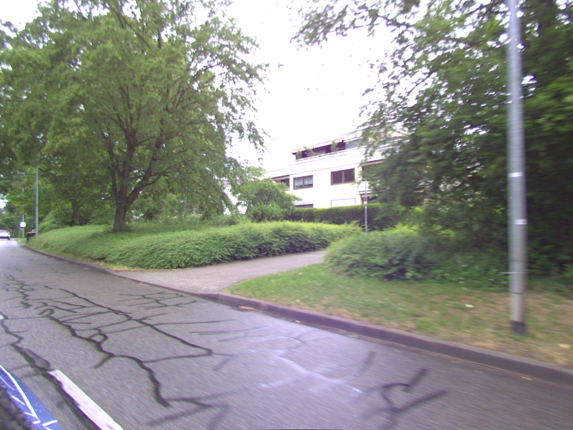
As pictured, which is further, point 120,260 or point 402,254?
point 120,260

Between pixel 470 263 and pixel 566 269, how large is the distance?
1.58m

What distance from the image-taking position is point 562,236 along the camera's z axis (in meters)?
6.23

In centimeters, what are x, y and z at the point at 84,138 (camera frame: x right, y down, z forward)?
(-731, -269, 1334)

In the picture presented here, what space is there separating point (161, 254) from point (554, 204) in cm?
1143

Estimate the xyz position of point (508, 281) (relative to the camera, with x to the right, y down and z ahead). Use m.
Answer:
(3.99, 1.16, 6.22)

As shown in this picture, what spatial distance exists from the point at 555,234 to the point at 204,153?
47.3 feet

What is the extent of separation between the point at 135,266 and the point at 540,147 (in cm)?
1205

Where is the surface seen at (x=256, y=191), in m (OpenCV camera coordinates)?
(-1.90, -1.47, 23.12)

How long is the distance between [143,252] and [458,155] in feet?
35.3

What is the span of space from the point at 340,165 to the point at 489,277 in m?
27.5

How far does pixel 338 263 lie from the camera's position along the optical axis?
376 inches

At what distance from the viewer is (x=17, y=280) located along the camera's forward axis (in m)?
10.8

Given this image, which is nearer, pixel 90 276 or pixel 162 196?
pixel 90 276

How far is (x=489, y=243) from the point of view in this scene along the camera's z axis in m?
7.67

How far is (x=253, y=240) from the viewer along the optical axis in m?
14.7

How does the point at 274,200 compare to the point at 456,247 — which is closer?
the point at 456,247

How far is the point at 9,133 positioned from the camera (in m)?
17.0

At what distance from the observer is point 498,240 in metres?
6.64

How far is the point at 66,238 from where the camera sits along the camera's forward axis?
2233cm

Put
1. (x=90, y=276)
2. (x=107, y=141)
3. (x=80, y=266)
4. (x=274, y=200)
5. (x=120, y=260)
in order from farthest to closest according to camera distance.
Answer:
1. (x=274, y=200)
2. (x=107, y=141)
3. (x=80, y=266)
4. (x=120, y=260)
5. (x=90, y=276)

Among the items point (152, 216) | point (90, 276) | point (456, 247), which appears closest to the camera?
point (456, 247)

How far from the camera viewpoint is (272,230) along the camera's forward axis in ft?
52.4
